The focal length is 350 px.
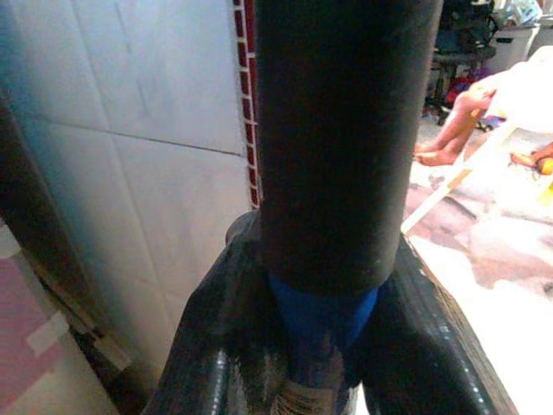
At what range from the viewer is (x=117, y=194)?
41.3cm

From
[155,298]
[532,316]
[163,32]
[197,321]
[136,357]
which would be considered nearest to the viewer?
[197,321]

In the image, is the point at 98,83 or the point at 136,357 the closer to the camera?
the point at 98,83

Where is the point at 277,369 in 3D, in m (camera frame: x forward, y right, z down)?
(0.065, 0.000, 0.031)

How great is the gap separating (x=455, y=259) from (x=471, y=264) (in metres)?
0.047

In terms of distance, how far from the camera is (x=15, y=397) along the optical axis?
0.419 m

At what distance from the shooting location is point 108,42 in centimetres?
29.0

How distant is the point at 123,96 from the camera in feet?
1.037

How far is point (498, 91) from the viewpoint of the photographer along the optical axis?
3.093 feet

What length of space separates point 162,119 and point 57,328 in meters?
0.340

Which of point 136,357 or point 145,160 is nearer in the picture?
point 145,160

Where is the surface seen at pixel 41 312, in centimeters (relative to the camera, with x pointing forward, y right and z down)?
(43.1, -29.1, 13.4)

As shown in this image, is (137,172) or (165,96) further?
(137,172)

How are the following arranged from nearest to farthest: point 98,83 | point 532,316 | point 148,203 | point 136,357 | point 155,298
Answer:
point 98,83 < point 148,203 < point 155,298 < point 136,357 < point 532,316

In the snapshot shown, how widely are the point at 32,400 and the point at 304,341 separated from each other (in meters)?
0.538

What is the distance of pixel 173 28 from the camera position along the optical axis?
0.247m

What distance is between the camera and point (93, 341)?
1.949 ft

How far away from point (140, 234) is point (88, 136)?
12.8 centimetres

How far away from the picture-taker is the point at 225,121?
270 millimetres

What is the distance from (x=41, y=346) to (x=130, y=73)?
0.359 meters

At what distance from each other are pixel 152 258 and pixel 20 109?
23.4 cm

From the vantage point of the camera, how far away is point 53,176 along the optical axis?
46.7 cm

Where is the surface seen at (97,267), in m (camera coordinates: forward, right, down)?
(0.551, -0.284, 0.101)
